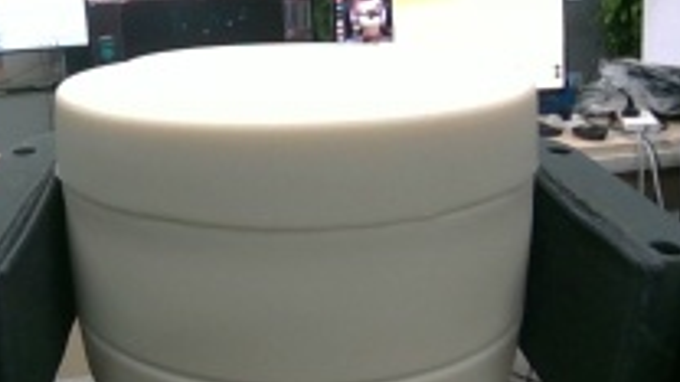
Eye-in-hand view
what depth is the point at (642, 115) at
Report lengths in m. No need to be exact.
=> 1.69 m.
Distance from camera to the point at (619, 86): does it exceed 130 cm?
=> Yes.
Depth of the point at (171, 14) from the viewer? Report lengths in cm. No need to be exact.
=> 161 cm.
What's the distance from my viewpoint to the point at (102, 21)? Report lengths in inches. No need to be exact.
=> 61 in.
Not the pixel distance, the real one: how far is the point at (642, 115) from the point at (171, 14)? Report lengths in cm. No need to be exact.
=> 109 cm.
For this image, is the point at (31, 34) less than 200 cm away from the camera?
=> No.
